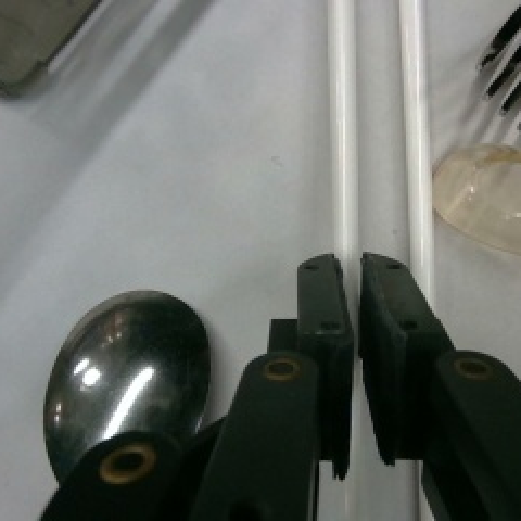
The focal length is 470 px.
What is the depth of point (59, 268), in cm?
12.0
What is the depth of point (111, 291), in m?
0.120
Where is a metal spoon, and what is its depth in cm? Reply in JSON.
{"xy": [129, 376], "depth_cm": 11.0}
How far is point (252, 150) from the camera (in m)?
0.126
